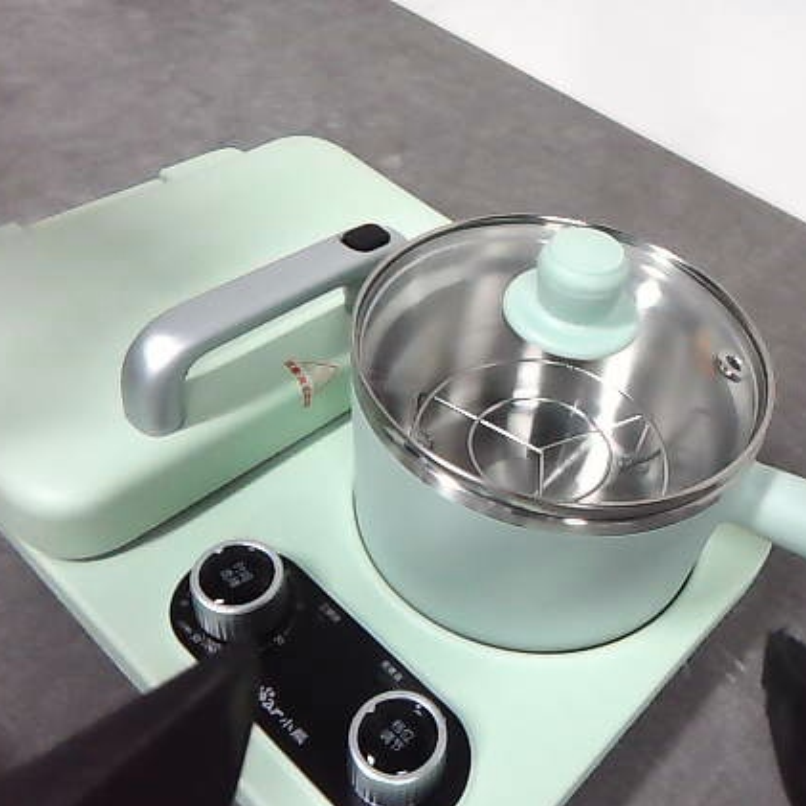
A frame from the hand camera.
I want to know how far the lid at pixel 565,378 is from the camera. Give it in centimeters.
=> ~36.4 centimeters
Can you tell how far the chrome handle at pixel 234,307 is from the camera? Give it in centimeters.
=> ~33.5 centimeters
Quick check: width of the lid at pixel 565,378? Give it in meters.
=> ~0.149 meters
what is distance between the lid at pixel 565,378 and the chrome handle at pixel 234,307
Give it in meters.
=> ~0.136 meters
